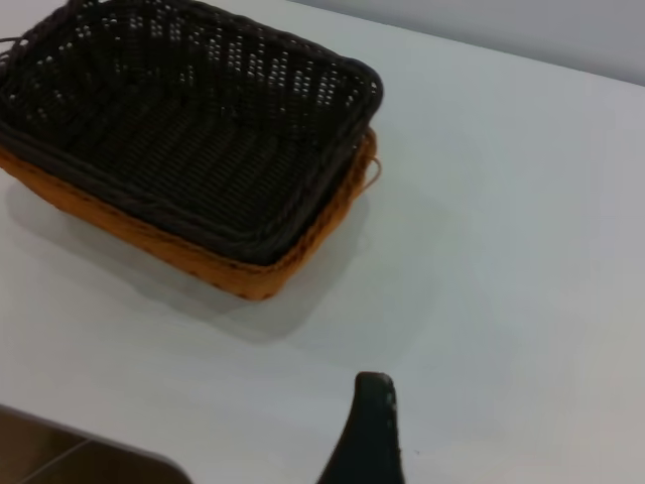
### Could you estimate how far the spot at x=84, y=404 is from the camera, in centimetres?
Estimated at 48.4 centimeters.

### the depth at the spot at x=36, y=85, in centimetres?
Its depth is about 55.4 centimeters.

### What's the camera depth reading for the spot at x=287, y=360, in centimetres?
Roughly 51.2 centimeters from the viewpoint.

### Say the depth of the spot at x=339, y=91. (in centimetres)
52.2 centimeters or so.

### From the viewpoint of this shot, is the spot at x=31, y=105 under 100 centimeters away? True or false?
true

### How far from the camera would you say the spot at x=134, y=259 is, in centimetres?
56.0 centimeters, roughly.

### how far the spot at x=287, y=360 from the spot at x=134, y=259
(in centimetres)
17.1 centimeters or so.

